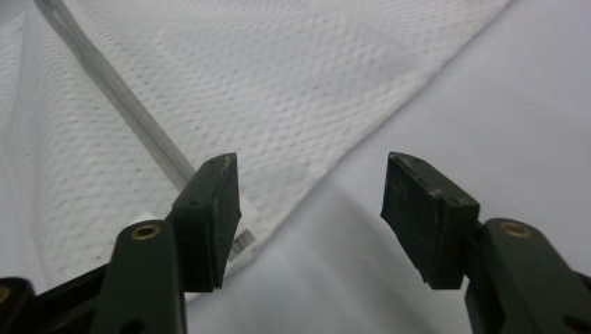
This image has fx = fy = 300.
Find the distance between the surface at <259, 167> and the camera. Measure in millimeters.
148 mm
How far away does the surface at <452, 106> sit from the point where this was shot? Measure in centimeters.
15.2 cm
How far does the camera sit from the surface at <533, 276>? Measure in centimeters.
5.5 cm
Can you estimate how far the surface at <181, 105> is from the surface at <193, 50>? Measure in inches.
1.9 in
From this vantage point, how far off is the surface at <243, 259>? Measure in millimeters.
129 mm
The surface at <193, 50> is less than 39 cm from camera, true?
yes
